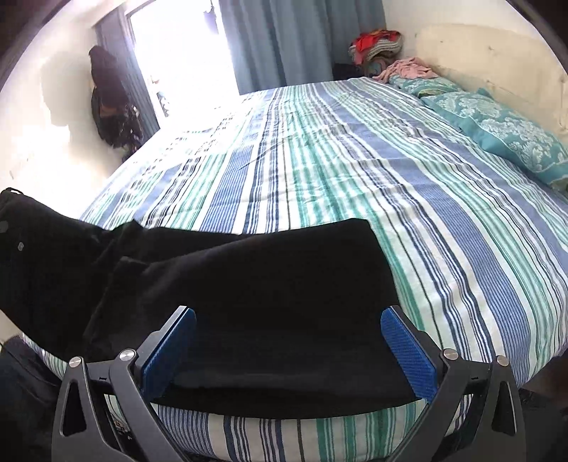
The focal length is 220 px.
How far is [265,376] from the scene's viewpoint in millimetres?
146

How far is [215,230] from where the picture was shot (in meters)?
0.303

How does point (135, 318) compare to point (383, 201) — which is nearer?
point (135, 318)

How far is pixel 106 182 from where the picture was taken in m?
0.705

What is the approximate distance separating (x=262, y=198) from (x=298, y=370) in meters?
0.264

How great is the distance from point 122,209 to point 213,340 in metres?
0.485

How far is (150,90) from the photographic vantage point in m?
1.882

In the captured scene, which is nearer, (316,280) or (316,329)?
(316,329)

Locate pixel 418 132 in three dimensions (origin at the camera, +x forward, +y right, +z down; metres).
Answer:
(0.485, 0.374, -0.321)

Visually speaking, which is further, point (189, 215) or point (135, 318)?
point (189, 215)

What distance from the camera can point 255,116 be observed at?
0.788m

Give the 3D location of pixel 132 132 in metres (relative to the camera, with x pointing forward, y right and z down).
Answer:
(1.771, -1.745, -1.266)

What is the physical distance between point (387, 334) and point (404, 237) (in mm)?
171

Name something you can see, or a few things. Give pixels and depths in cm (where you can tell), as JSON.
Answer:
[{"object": "cream headboard cushion", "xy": [490, 60]}, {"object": "black pants", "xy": [266, 284], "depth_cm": 19.3}, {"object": "curtains", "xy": [302, 36]}, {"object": "striped bed", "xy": [355, 178], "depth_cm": 35.0}]

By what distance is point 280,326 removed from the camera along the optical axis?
0.174 meters

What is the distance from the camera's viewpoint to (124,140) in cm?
176.8

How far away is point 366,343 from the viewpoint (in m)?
0.153

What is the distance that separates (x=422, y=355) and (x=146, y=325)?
0.781 feet
